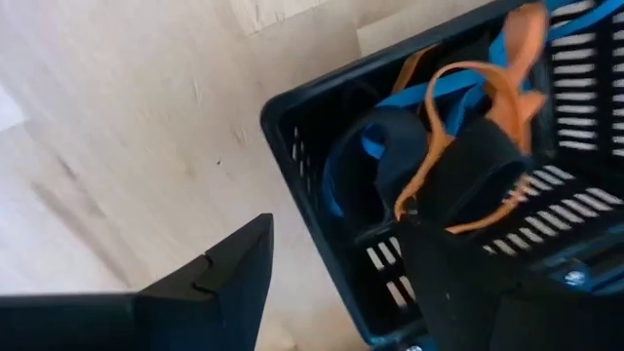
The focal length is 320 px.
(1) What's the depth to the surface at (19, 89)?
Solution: 0.124 meters from the camera.
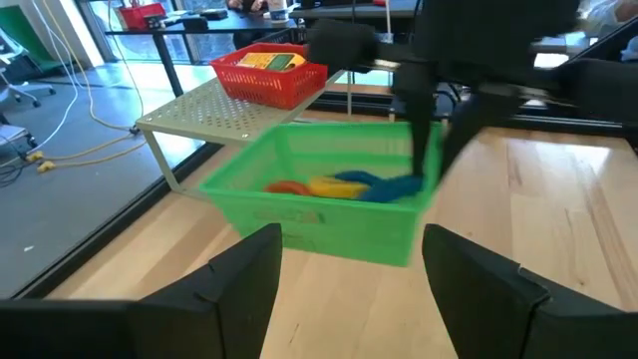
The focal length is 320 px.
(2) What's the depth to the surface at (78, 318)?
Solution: 0.035 meters from the camera.
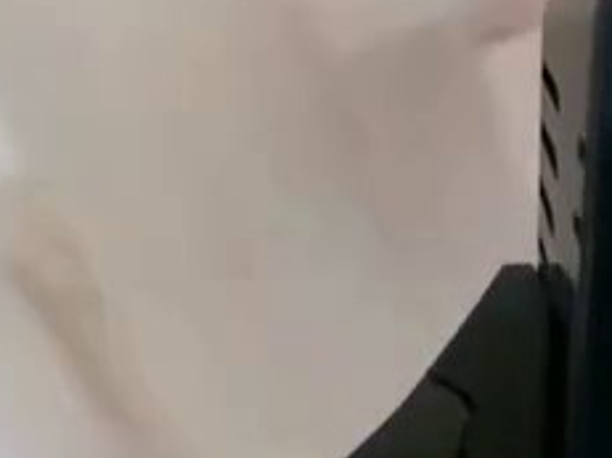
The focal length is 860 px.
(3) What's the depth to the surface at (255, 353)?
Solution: 0.291 meters from the camera.
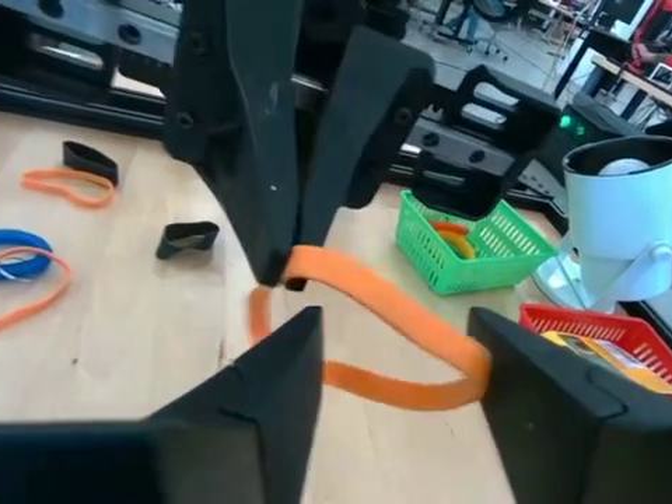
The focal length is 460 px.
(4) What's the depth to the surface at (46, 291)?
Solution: 0.319 meters from the camera.
